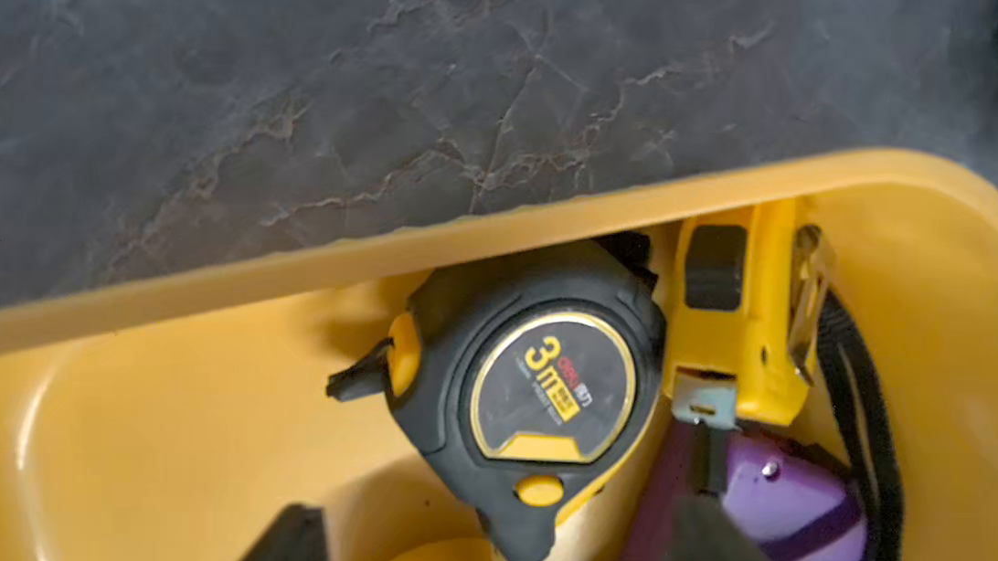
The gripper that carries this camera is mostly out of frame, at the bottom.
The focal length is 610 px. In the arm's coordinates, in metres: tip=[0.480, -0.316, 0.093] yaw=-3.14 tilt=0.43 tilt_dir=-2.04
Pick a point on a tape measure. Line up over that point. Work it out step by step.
Tape measure: at (514, 362)
Where the gripper would land: (450, 429)
Offset right in the picture ~ 0.014 m
Offset up in the picture ~ 0.015 m
Picture right, in the arm's axes = (cos(yaw), sin(yaw)) = (cos(-3.14), sin(-3.14)) = (-1.000, -0.002)
Picture up, in the arm's axes = (-sin(yaw), cos(yaw)) = (0.002, -1.000)
Move = offset right * picture right + offset up * picture up = 0.014 * (-1.000, -0.002) + 0.015 * (0.002, -1.000) = (-0.014, -0.015) m
Target = tip + move = (0.480, -0.316) + (-0.014, -0.015) = (0.466, -0.331) m
Length of the move = sqrt((-0.014)**2 + (-0.015)**2) = 0.021 m
Lined up before moving (within 0.02 m)? 0.021 >= 0.02, so no
